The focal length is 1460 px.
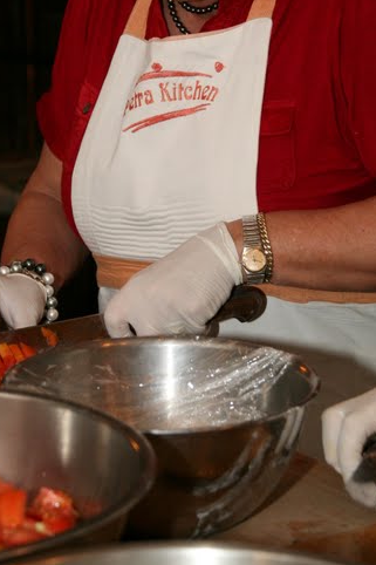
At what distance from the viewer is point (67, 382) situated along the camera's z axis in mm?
1572

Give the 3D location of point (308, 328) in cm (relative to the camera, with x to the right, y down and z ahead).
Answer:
(17, 6, 208)

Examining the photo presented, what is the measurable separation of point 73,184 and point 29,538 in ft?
3.53

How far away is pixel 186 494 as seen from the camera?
4.44ft

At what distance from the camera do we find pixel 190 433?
4.33 ft

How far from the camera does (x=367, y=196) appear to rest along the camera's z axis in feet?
6.91

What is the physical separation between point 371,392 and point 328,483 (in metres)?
0.15

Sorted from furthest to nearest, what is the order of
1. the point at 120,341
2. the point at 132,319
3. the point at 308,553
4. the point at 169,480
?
the point at 132,319 > the point at 120,341 > the point at 169,480 > the point at 308,553

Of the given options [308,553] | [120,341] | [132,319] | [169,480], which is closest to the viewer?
[308,553]

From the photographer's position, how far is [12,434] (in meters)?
1.42

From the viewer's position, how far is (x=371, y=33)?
1.99 metres

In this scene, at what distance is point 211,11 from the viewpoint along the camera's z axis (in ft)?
7.08

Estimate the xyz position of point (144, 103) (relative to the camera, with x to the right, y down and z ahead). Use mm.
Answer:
(-64, -266, 2169)

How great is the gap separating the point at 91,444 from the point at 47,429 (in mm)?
64

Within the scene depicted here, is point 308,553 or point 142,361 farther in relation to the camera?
point 142,361

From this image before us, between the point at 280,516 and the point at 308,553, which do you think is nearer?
the point at 308,553

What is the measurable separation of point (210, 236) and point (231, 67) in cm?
31

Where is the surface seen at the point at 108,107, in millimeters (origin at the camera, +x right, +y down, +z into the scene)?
(-120, -265, 2201)

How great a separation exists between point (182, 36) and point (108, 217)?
293 millimetres

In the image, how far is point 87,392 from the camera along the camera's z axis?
5.13 feet

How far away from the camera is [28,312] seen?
1995 mm

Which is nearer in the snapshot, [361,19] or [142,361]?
[142,361]

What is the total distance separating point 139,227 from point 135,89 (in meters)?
0.21
